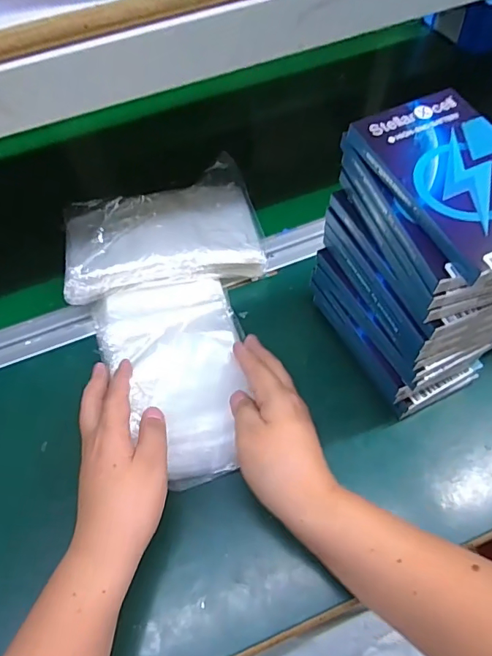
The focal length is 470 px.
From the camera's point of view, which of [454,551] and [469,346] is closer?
[454,551]

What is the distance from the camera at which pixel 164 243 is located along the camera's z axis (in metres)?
0.446

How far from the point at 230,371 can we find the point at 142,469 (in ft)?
0.404

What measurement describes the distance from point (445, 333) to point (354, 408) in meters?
0.120

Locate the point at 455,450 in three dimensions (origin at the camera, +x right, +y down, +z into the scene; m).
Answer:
(0.172, 0.103, 0.375)

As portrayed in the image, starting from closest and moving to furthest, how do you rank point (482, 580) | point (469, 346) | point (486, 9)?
point (482, 580) < point (469, 346) < point (486, 9)

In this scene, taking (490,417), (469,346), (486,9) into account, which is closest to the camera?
(469,346)

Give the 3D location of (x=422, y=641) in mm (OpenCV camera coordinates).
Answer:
(108, 193, 267)

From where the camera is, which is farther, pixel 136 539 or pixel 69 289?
pixel 69 289

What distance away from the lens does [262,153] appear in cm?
86.2

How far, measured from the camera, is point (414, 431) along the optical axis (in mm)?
384

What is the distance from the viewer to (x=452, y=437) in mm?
381

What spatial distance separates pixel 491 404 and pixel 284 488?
0.711 ft

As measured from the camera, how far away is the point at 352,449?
371 mm

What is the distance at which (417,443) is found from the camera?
37.8 centimetres

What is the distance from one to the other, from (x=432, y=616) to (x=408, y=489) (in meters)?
0.106

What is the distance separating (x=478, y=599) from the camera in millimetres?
248

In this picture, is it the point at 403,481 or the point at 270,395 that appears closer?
the point at 270,395

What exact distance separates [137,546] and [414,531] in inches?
7.00

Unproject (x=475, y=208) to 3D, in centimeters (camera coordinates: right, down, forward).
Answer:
(13.0, -6.5, 27.5)

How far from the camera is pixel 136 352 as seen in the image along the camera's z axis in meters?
0.395

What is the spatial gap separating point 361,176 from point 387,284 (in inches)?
2.86

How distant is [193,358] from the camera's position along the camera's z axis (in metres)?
0.400
